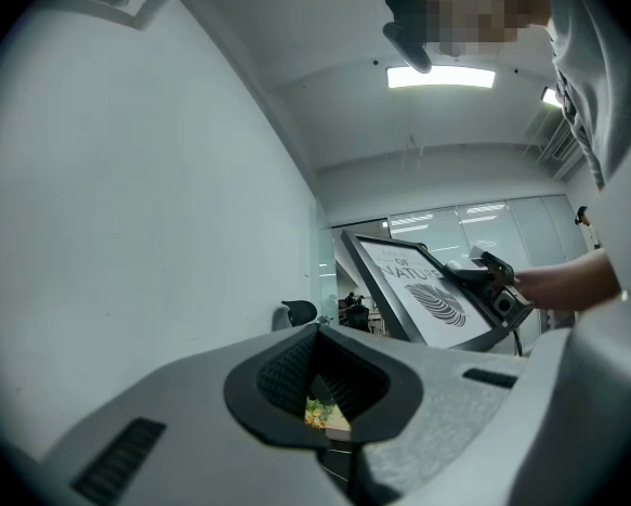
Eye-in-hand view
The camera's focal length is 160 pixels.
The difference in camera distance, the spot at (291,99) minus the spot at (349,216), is -3 ft.
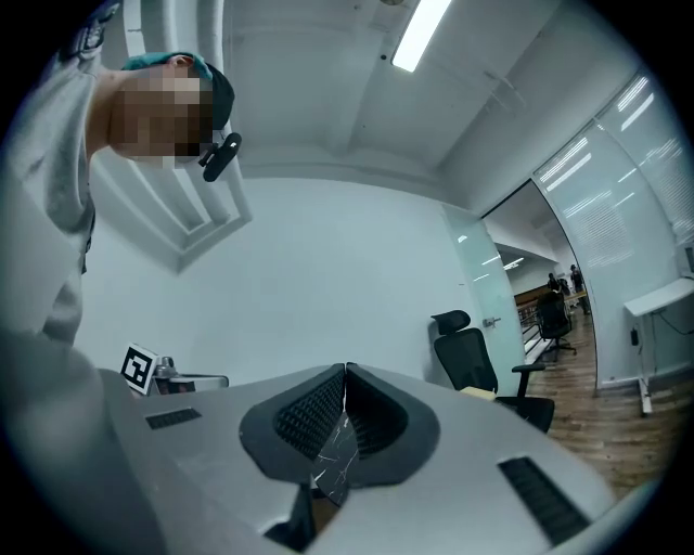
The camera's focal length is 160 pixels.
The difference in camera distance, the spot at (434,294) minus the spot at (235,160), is 2 ft.
